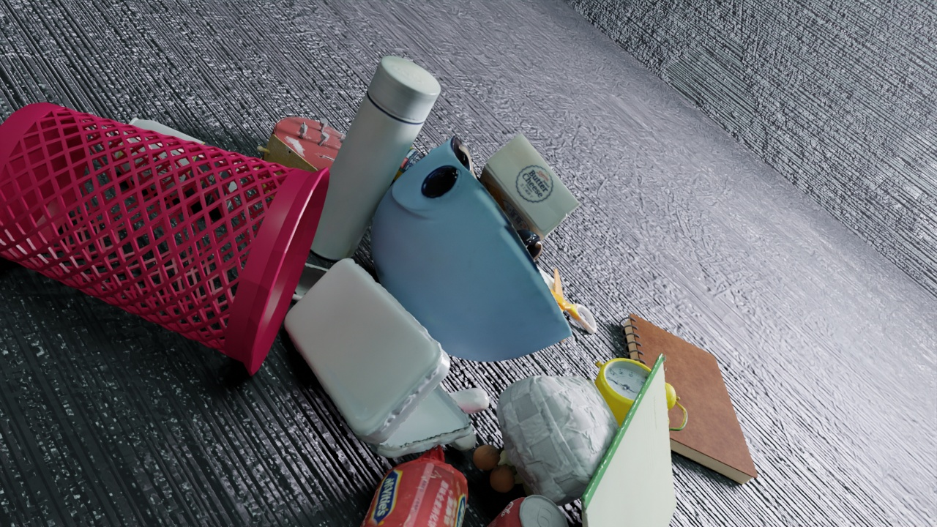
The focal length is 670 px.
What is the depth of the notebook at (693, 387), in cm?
89.5
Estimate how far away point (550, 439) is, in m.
0.55
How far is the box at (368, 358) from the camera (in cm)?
59.2
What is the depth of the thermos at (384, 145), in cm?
71.4
